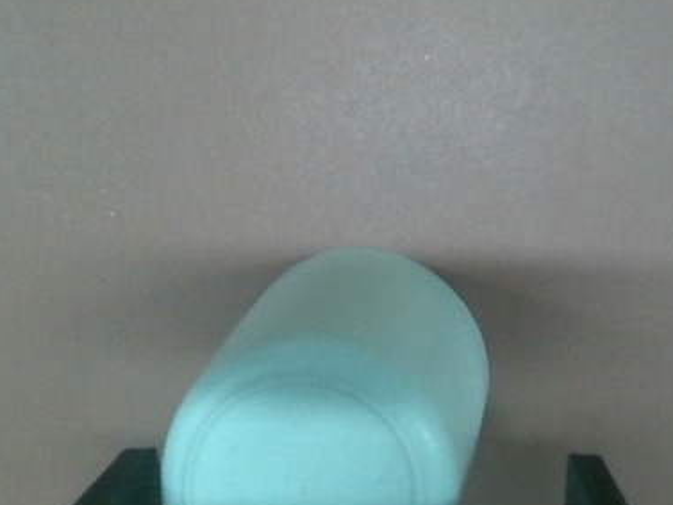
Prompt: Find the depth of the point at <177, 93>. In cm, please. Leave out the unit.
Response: 21.2

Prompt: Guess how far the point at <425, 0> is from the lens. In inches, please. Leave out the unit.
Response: 7.8

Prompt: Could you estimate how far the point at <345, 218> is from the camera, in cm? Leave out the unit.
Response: 20.6

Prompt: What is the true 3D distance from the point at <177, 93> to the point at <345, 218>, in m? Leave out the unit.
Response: 0.063

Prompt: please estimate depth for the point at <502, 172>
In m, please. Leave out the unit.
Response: 0.198

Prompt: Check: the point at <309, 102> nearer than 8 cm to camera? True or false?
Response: false

